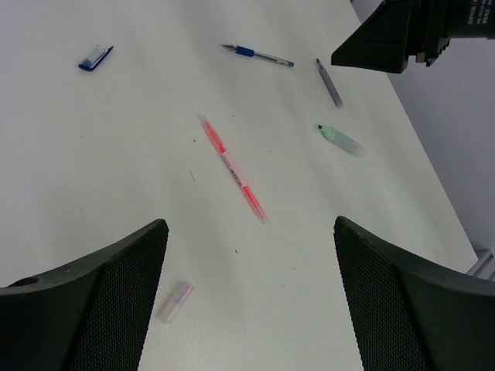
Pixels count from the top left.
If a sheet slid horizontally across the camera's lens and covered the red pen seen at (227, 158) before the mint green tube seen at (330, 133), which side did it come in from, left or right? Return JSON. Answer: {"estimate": "left"}
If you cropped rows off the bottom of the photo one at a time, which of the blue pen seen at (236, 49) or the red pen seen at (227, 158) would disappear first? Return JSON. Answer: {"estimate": "the red pen"}
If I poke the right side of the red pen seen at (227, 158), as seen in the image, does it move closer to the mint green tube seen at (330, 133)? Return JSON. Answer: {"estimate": "no"}
